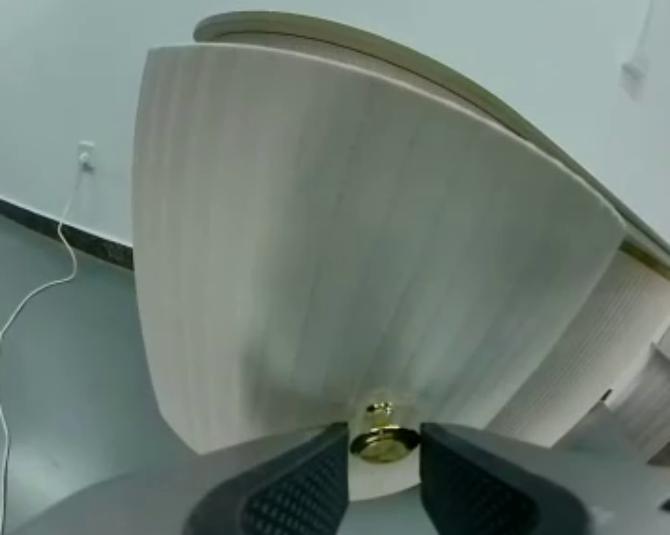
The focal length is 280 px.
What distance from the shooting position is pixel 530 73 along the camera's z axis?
2.155 feet

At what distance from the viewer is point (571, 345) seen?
527 mm

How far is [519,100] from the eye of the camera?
0.70 m

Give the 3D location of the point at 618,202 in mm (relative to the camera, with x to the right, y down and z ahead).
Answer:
(377, -97, 264)

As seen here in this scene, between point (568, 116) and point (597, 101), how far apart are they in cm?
14.3

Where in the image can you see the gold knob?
[380,438]

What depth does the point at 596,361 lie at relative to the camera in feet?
1.64

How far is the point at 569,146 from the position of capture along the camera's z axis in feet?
2.33

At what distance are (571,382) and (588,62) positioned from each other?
101.9cm

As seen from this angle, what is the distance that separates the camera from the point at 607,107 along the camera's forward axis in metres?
0.62

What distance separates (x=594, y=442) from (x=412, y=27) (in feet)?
6.60

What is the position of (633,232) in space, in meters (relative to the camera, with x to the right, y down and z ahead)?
(0.463, -0.065, 0.296)

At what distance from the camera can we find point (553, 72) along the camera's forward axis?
636 mm

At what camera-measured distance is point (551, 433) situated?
56.0 centimetres

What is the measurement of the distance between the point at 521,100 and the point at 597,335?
2.407 ft
